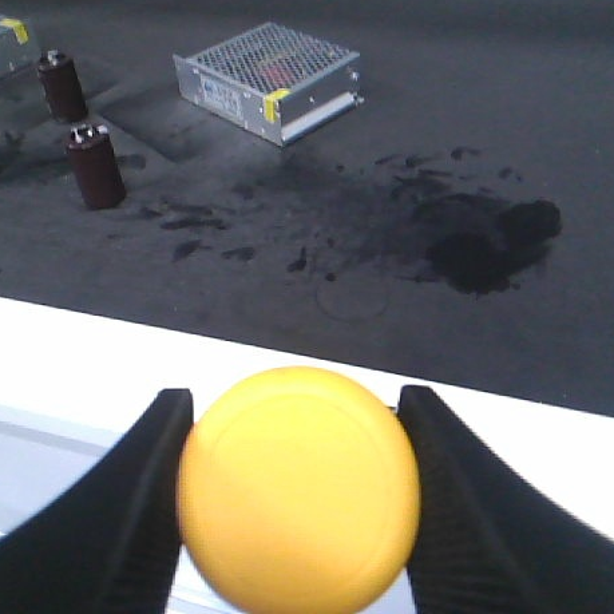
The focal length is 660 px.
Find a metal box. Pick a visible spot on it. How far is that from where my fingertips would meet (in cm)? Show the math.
Where the fingertips would meet: pixel (296, 436), depth ≈ 12.0 cm
Metal box: pixel (276, 79), depth ≈ 51.1 cm
Forward = object depth - fingertip depth = 51.1 - 12.0 = 39.1 cm
Right of the fingertips ≈ -1.6 cm
Down from the fingertips ≈ -17.8 cm
Distance = √(forward² + right² + down²) = √(39.1² + (-1.6)² + (-17.8)²) = 43.0 cm
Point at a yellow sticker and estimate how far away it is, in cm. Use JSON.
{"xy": [15, 24], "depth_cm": 62.2}
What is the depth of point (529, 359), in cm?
34.4
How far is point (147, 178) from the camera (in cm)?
48.7
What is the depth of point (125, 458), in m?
0.091
